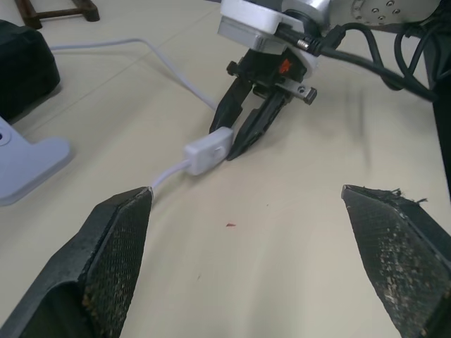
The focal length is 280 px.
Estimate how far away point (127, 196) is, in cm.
8.5
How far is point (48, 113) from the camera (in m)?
0.305
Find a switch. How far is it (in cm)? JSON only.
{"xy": [208, 150], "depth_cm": 23.3}
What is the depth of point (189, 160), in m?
0.229
